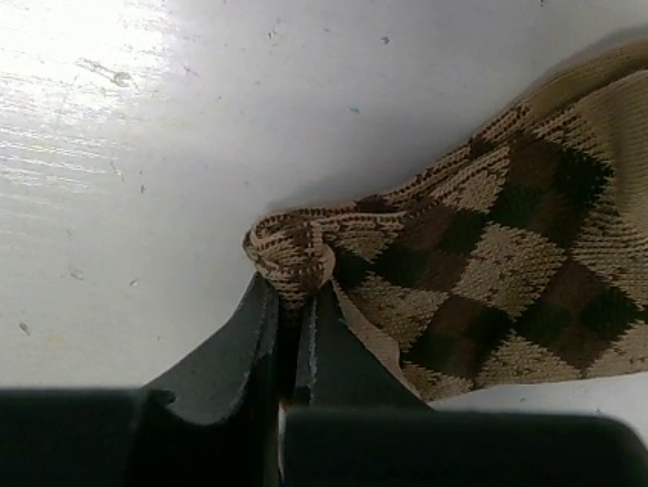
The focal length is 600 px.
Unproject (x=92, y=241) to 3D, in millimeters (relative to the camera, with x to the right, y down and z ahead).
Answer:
(-58, -1, 150)

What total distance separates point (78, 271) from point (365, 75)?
3.47 inches

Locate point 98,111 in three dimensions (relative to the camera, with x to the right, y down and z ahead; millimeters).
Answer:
(-50, -30, 132)

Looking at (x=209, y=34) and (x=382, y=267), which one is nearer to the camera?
(x=209, y=34)

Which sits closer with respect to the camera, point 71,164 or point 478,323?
point 71,164

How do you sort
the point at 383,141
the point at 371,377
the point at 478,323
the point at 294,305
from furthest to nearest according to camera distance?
the point at 478,323, the point at 383,141, the point at 294,305, the point at 371,377

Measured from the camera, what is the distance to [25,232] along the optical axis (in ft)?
0.482

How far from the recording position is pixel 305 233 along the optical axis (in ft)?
0.473

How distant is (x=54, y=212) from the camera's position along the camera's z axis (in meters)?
0.145

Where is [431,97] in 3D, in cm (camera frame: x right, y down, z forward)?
(2.5, -3.4, 13.7)

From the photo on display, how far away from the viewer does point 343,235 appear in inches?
5.77

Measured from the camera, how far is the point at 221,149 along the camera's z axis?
0.140 m

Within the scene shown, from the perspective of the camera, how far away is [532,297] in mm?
157

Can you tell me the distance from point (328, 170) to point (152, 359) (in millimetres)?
77

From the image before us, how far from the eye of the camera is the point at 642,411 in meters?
0.207

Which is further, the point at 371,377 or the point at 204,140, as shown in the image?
the point at 204,140

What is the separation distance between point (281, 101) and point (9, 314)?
0.308ft

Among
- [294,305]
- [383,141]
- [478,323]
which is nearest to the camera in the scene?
[294,305]

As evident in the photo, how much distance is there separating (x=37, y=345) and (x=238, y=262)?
62mm

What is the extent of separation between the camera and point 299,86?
13.3cm

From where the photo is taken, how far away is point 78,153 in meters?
0.137

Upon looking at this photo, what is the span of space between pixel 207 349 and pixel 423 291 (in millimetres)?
75
